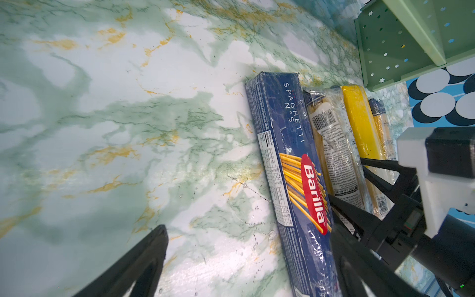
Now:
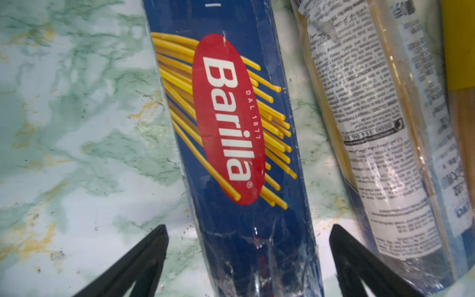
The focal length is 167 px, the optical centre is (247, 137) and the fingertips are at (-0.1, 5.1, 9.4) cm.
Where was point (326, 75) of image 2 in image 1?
[330, 163]
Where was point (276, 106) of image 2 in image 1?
[320, 182]
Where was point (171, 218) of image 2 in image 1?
[247, 267]
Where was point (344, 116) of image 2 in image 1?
[336, 182]
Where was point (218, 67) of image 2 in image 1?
[308, 169]
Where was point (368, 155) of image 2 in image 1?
[346, 200]
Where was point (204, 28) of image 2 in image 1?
[301, 151]
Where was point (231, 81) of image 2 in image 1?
[312, 175]
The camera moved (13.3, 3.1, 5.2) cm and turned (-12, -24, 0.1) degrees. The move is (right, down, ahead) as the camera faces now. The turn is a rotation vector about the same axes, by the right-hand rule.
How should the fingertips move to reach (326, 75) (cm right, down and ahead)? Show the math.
Same point in image 1: (330, 163)
Lens distortion: small
Corrected for the turn = (330, 163) rotated by (12, 24, -0.1) degrees = (447, 130)
Shift in x = 447 - 326 = 121 px
Pixels from centre = 447 - 247 = 200 px
Depth = (focal length * move right - pixels from centre * move ahead) / shift = (167 * 13.3 - 200 * 5.2) / 121 = (2221.1 - 1040) / 121 = 1181.1 / 121 = 9.8 cm
Right of the camera ≈ 4.6 cm
Down from the camera ≈ -3.4 cm
Offset = (right, down, depth) - fingertips = (4.6, -3.4, 9.8) - (-0.1, 5.1, 9.4) = (4.7, -8.5, 0.4) cm
Between the fingers? no
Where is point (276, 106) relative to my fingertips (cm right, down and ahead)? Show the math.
Same point in image 1: (320, 182)
Lens distortion: small
Corrected for the turn = (320, 182) rotated by (12, 24, -0.1) degrees = (424, 154)
Shift in x = 424 - 276 = 148 px
Pixels from centre = 424 - 247 = 177 px
Depth = (focal length * move right - pixels from centre * move ahead) / shift = (167 * 13.3 - 177 * 5.2) / 148 = (2221.1 - 920.4) / 148 = 1300.7 / 148 = 8.8 cm
Right of the camera = (x - centre x) * depth / focal length = (276 - 247) * 8.8 / 167 = 1.5 cm
Down from the camera = (y - centre y) * depth / focal length = (106 - 137) * 8.8 / 167 = -1.6 cm
Offset = (right, down, depth) - fingertips = (1.5, -1.6, 8.8) - (-0.1, 5.1, 9.4) = (1.6, -6.7, -0.6) cm
Between the fingers? no
